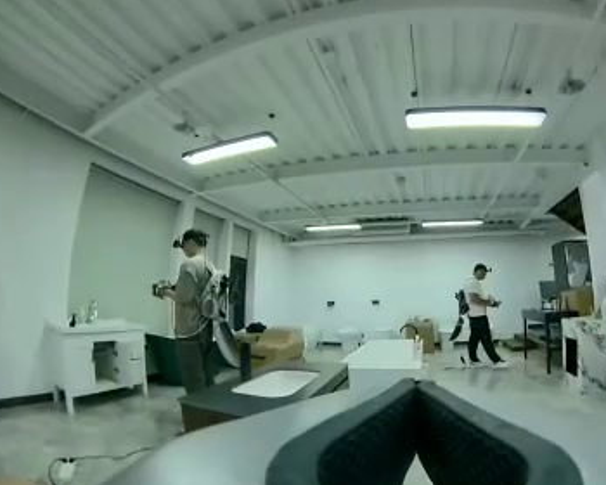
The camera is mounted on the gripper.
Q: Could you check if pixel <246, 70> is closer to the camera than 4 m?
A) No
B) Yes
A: B
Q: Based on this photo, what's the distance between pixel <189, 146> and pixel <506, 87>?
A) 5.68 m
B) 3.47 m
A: B
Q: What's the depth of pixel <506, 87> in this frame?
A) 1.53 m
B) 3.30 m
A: A
